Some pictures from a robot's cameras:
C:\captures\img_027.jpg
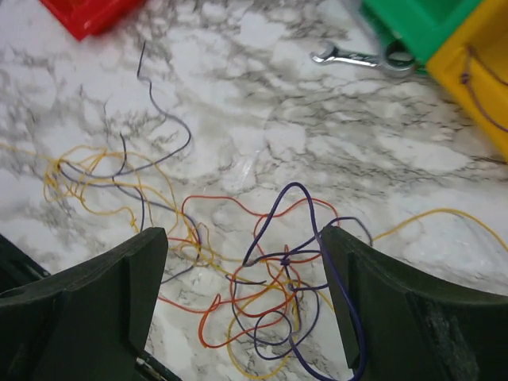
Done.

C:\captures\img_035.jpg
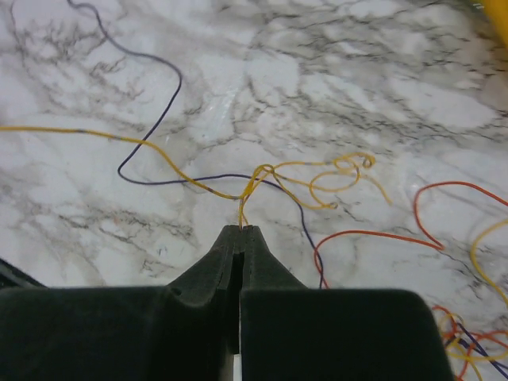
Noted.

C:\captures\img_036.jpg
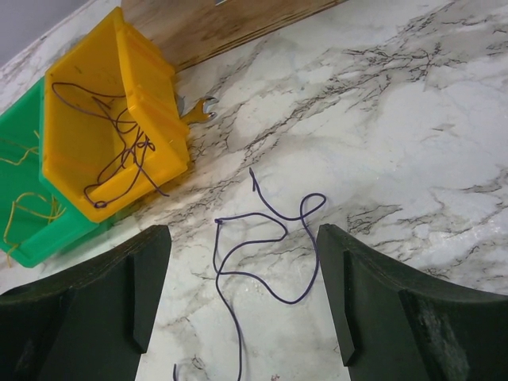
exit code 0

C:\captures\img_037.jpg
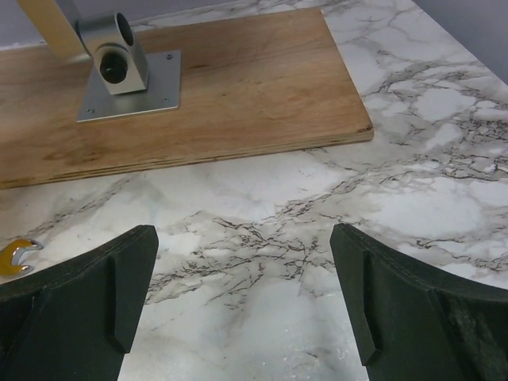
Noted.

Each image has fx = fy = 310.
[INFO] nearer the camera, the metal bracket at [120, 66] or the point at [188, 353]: the point at [188, 353]
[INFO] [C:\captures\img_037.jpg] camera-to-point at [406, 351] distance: 7.9 centimeters
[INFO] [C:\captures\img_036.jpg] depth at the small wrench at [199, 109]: 34.0 centimeters
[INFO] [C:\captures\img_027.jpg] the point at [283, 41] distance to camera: 33.4 centimeters
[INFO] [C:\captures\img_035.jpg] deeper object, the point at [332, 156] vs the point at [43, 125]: the point at [43, 125]
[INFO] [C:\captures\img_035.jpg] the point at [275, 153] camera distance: 24.3 centimeters
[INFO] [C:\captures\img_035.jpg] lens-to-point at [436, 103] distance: 22.3 centimeters
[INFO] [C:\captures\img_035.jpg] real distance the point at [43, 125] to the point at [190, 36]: 15.3 centimeters
